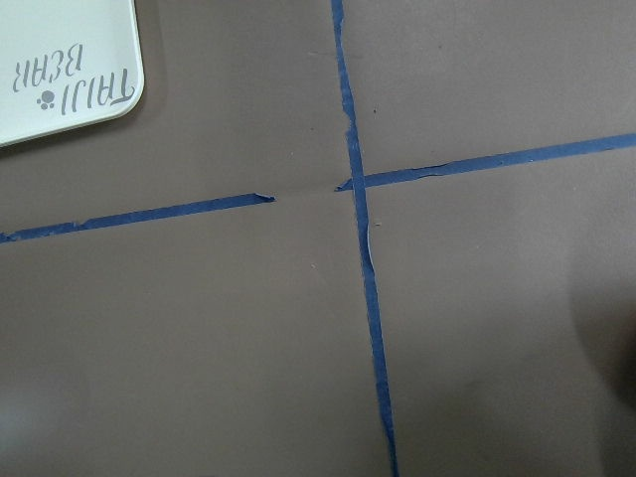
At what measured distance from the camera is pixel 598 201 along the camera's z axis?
1.147 feet

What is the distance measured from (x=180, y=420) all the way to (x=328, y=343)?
0.493 ft

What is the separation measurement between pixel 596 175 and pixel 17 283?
20.50 inches

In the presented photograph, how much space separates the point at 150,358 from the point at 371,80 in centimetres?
31.1

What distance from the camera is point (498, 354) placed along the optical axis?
357 millimetres

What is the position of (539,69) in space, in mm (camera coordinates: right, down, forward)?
(174, -133, 363)

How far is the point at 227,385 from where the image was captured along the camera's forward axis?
1.305 feet

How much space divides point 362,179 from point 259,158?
0.303ft

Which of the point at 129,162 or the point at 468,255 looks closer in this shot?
the point at 468,255

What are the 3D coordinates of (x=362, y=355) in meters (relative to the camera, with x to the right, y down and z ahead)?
(0.035, 0.097, 0.377)

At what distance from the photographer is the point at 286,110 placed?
0.401 metres

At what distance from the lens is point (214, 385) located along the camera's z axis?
0.400m

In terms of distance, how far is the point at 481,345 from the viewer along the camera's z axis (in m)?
0.360

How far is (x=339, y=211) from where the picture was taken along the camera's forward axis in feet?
1.271

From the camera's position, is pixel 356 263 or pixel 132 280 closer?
pixel 356 263

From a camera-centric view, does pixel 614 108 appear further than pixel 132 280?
No

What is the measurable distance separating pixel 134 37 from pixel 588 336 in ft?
1.515

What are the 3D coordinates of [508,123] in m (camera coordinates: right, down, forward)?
(0.150, -0.090, 0.365)

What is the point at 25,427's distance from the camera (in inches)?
17.04

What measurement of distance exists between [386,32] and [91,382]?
407 millimetres

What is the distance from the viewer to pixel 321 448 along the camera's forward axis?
37.9cm
